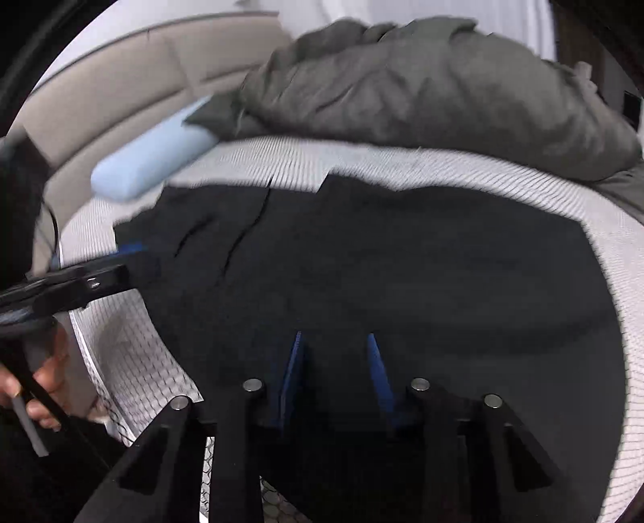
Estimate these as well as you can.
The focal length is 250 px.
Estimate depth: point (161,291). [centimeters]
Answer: 20 centimeters from the camera.
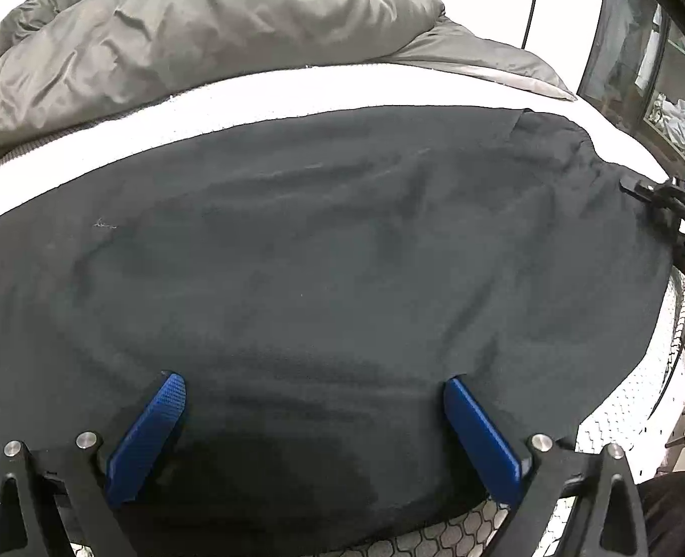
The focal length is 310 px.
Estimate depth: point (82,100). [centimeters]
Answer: 28 centimeters from the camera.
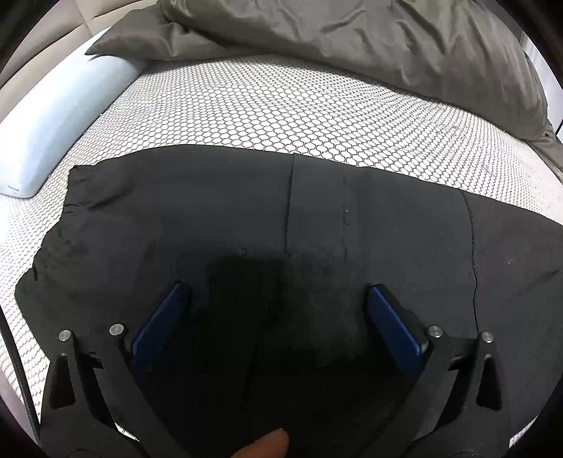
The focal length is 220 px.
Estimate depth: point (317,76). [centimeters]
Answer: 28 centimeters from the camera.
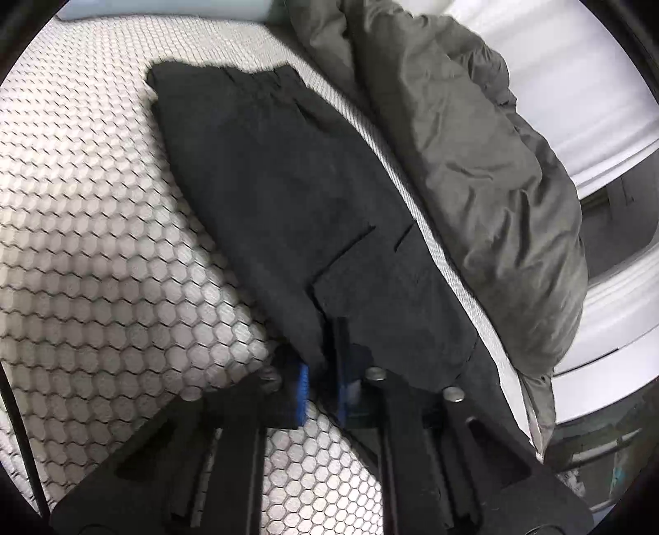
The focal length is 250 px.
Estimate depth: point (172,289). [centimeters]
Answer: 9 centimeters from the camera.
